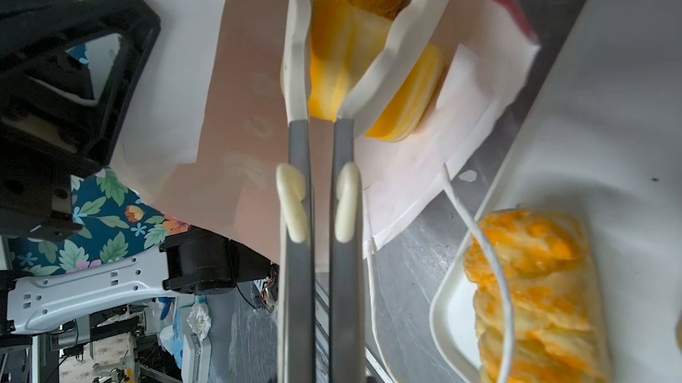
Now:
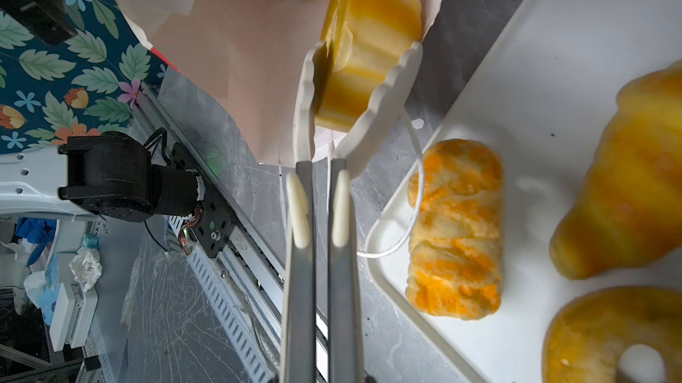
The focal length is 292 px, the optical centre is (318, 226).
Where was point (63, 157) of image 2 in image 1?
[164, 254]
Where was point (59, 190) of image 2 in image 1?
[163, 282]
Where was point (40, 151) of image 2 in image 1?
[147, 252]
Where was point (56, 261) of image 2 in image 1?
[179, 315]
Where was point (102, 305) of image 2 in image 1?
[214, 351]
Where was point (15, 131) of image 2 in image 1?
[139, 222]
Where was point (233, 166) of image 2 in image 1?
hidden
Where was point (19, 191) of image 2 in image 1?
[136, 288]
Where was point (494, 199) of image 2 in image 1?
[574, 283]
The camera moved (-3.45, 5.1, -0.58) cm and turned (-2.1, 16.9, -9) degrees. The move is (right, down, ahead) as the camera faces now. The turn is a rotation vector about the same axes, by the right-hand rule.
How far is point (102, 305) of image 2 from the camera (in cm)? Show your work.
In image 1: (214, 351)
Lens distortion: small, but non-square pixels can throw off triangulation
Depth by eye ≈ 65.3 cm
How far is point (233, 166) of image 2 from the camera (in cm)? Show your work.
In image 1: hidden, so can't triangulate
Depth by eye ≈ 40.2 cm
